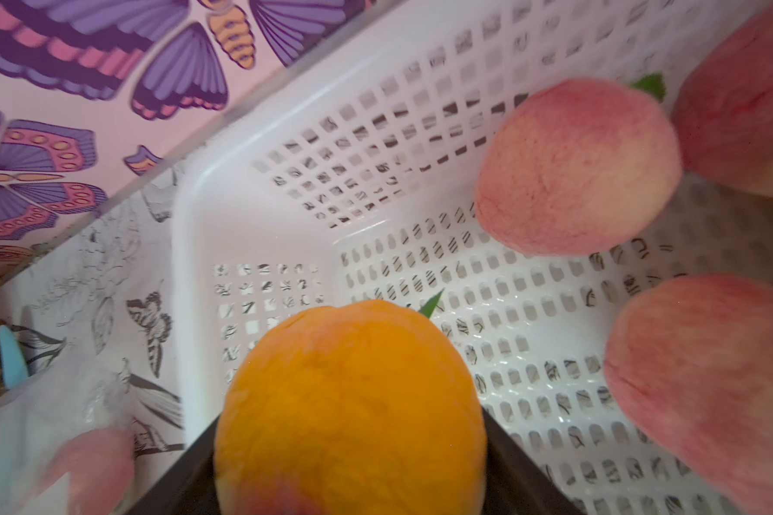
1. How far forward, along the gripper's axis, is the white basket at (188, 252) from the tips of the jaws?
7.2 cm
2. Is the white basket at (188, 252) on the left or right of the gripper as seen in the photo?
left
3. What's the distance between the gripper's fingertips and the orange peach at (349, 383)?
3.8 cm
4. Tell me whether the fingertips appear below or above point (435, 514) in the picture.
above
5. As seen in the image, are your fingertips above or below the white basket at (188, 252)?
below
